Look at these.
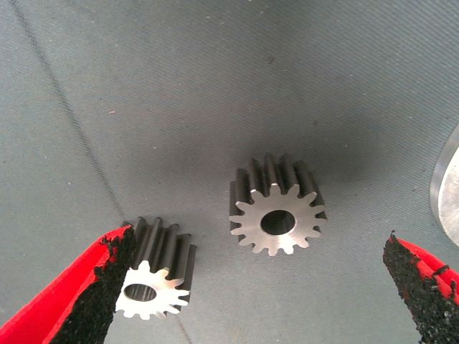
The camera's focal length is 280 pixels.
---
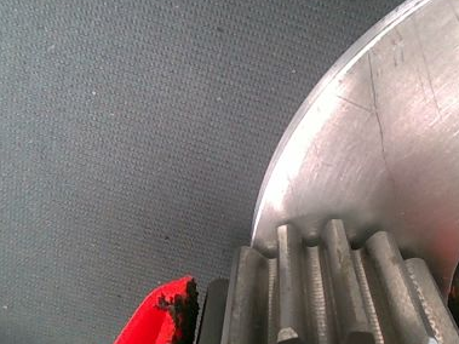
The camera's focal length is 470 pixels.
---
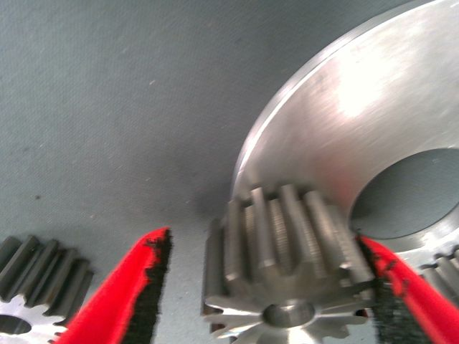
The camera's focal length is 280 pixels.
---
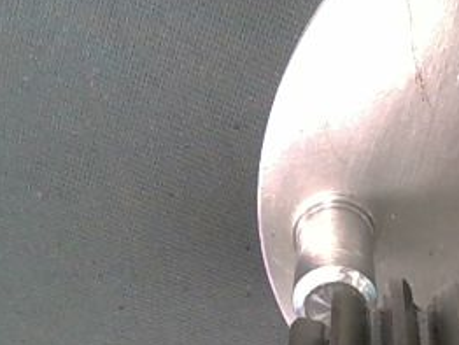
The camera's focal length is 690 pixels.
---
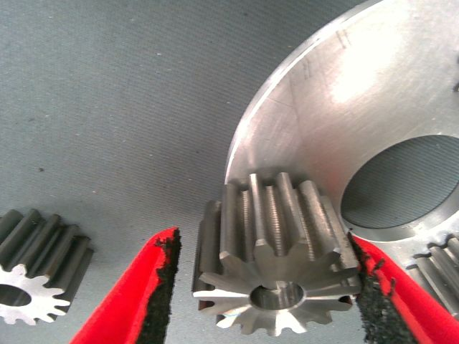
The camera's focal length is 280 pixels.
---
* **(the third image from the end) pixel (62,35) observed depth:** 7.3 centimeters
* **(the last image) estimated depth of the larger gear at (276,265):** 7.2 centimeters
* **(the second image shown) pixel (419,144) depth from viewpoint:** 8.3 centimeters
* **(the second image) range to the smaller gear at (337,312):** 7.0 centimeters
